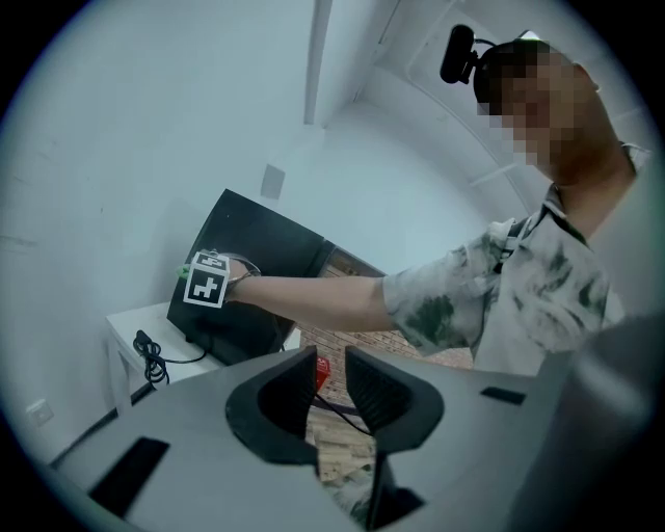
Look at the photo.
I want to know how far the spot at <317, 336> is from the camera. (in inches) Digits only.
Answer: 49.7
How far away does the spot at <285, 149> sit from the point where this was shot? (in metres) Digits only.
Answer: 0.945
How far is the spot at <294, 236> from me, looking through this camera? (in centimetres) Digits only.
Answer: 39.9
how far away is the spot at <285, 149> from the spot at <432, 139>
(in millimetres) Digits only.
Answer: 1721
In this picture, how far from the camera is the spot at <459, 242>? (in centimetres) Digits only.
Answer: 145.4
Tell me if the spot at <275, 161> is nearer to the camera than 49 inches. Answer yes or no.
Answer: Yes
